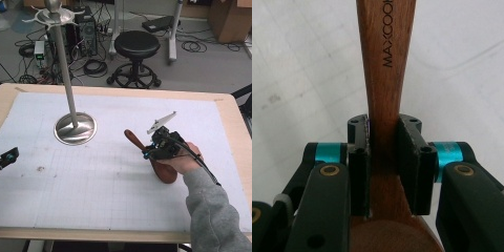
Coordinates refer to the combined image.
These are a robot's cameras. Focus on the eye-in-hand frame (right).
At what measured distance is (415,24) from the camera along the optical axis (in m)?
0.194

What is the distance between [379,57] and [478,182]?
52mm

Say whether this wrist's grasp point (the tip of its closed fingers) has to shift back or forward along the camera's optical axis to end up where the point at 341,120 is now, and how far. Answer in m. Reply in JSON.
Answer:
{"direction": "forward", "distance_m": 0.053}

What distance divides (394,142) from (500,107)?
11.6cm

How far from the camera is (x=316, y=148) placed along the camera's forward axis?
0.269ft

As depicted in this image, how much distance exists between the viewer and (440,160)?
79mm

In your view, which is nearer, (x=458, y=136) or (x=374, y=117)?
(x=374, y=117)

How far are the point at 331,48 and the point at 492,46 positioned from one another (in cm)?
13.0

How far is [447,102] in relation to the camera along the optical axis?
0.570 feet

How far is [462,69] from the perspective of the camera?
0.598ft

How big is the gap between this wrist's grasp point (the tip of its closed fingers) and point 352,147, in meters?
0.034

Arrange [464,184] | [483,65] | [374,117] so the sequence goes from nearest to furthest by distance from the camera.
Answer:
[464,184]
[374,117]
[483,65]

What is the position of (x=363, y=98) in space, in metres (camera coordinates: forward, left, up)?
(0.172, 0.011, 0.021)

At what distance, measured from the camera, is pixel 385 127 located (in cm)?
9.3

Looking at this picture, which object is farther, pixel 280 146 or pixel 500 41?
pixel 500 41

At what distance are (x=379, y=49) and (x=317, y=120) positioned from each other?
0.322 feet

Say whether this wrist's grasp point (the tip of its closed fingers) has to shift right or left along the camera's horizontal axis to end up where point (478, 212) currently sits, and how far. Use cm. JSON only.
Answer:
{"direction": "right", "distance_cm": 2.3}

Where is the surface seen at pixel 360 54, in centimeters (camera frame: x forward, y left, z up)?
(18.2, 1.4, 5.7)

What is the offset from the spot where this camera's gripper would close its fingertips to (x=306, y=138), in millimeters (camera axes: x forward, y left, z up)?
(51, 51, 0)

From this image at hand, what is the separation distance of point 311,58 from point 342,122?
61 mm

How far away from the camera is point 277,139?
0.163 meters

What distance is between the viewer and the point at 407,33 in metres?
0.082

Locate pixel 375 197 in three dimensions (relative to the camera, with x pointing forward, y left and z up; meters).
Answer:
(0.094, 0.001, -0.029)

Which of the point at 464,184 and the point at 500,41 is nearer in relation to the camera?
the point at 464,184

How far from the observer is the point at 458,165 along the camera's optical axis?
0.237 ft

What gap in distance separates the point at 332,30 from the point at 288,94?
67mm

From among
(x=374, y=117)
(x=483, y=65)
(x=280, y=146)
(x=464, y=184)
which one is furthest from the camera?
(x=483, y=65)
